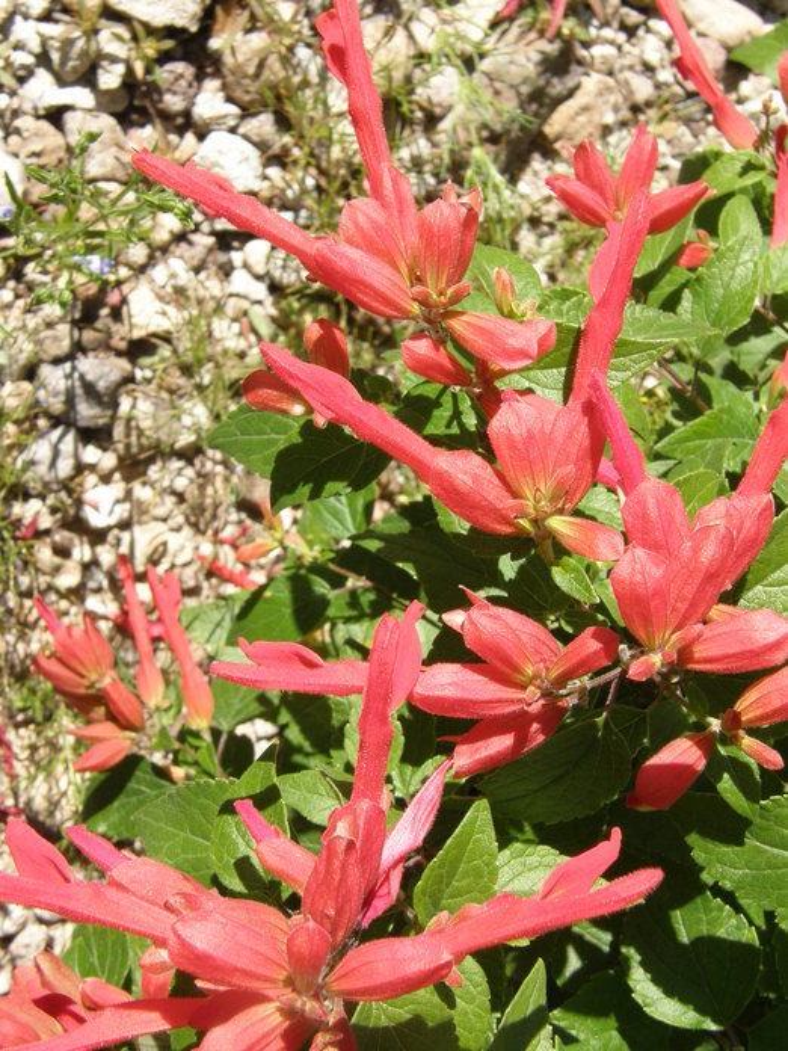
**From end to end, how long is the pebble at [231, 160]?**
0.025 metres

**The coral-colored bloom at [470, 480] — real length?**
0.065 metres

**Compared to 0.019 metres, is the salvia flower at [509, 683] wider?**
yes

